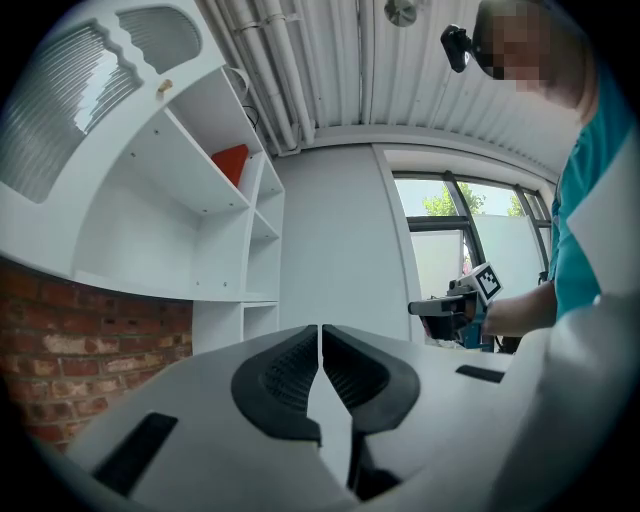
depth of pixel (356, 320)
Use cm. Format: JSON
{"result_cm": 90.1}
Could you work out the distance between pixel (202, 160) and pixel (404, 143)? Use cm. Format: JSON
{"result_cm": 182.9}
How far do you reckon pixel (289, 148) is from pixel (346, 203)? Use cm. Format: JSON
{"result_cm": 72.4}
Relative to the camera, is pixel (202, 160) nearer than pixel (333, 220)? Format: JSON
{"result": true}
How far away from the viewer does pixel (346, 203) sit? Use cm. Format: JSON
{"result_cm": 115.3}
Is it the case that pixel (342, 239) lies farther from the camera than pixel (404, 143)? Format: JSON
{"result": false}
